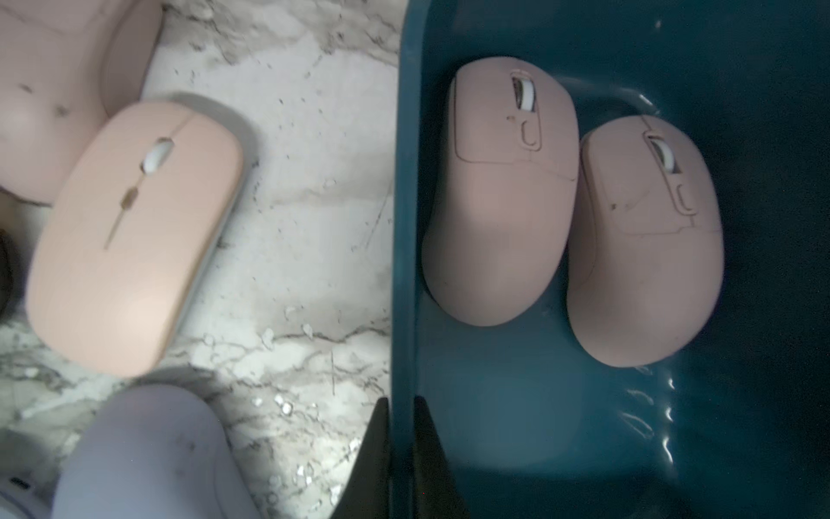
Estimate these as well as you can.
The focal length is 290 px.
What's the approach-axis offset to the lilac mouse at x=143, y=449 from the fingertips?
1.0 centimeters
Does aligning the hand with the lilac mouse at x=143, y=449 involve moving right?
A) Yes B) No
B)
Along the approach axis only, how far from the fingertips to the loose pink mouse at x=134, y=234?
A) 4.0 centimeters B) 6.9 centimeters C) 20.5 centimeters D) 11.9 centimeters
A)
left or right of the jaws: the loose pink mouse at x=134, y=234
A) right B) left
B)
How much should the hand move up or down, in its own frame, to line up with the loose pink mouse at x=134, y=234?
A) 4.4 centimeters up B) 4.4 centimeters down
A)
